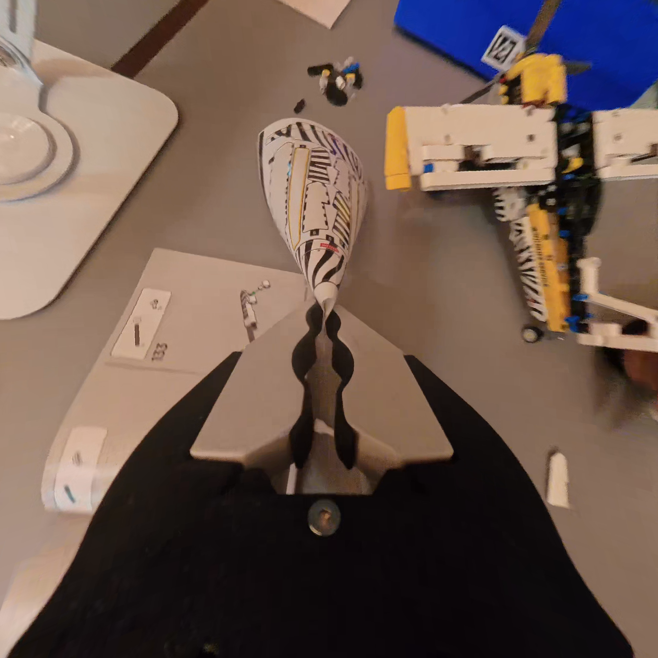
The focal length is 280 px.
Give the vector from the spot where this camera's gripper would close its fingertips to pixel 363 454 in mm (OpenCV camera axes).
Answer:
(9, 47, -82)

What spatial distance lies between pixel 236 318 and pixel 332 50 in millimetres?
329

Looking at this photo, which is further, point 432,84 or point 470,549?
point 432,84

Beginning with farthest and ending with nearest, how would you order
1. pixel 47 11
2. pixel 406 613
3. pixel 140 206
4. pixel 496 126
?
pixel 47 11, pixel 140 206, pixel 496 126, pixel 406 613

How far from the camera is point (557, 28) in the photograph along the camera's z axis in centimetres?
28.2

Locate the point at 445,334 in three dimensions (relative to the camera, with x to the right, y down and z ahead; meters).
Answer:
(0.102, 0.005, 0.241)

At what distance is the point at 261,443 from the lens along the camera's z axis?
67 millimetres

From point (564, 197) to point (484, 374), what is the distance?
0.469ft

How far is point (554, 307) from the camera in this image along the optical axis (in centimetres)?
21.8

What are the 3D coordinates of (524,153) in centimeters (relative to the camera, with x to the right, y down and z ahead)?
(13.0, -11.7, 18.4)

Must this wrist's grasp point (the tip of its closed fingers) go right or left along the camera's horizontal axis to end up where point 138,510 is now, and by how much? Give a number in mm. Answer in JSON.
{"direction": "left", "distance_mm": 38}

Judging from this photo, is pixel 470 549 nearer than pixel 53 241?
Yes

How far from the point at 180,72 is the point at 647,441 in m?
0.549

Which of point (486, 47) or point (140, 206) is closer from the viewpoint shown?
point (140, 206)

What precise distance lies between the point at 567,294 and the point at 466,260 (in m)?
0.083

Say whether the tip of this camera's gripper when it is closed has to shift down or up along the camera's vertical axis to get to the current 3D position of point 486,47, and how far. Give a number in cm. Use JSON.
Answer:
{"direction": "up", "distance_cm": 30.5}

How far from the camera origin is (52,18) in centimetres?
24.8

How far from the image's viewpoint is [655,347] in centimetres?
16.9

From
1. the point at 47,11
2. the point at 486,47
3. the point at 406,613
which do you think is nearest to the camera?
the point at 406,613

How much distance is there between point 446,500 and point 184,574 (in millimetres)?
48

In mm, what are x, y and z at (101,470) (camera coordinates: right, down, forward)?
(-118, 73, 143)

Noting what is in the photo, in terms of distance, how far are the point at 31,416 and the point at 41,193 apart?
159mm

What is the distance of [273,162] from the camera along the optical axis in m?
0.163

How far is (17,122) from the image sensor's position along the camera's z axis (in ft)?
0.666

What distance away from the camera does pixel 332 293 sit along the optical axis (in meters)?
0.116

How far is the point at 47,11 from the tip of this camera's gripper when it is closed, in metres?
0.384

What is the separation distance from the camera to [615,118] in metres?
0.202
